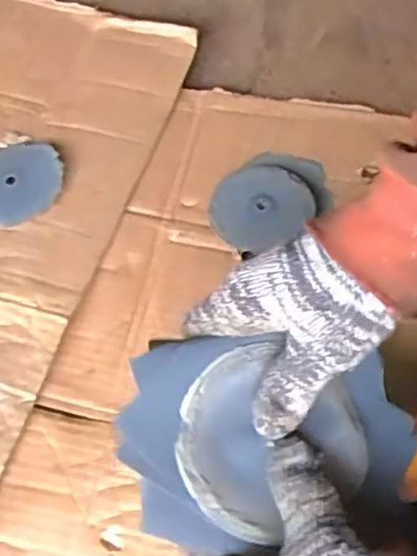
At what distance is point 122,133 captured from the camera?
59.5 centimetres

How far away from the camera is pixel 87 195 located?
1.835ft

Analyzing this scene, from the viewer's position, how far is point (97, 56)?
0.640 metres

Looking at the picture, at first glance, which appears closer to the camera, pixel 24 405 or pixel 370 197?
pixel 370 197

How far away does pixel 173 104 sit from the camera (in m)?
0.618

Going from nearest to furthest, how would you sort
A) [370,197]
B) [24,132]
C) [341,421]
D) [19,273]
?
[370,197], [341,421], [19,273], [24,132]

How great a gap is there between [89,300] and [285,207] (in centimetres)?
17.8

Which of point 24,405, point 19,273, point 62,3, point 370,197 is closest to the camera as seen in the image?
point 370,197

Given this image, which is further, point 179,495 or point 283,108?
point 283,108

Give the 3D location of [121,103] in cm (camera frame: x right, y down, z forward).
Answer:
(-8.1, -16.1, 61.1)

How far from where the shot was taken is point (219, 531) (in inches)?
13.74

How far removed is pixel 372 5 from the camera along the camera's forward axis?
69.1 centimetres

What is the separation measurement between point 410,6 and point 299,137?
0.213 m

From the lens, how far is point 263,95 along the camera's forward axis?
24.56 inches

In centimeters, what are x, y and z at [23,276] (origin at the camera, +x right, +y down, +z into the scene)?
(-14.6, -0.1, 51.7)

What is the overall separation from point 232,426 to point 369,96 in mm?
379

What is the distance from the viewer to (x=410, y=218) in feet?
1.089

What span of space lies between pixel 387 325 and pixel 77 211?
29.9 cm

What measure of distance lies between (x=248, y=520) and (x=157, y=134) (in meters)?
0.363

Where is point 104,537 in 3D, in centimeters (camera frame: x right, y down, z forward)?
(-6.9, 17.2, 43.4)

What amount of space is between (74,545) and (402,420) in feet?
0.742

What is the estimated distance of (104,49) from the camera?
0.641m

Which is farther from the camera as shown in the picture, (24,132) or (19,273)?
(24,132)
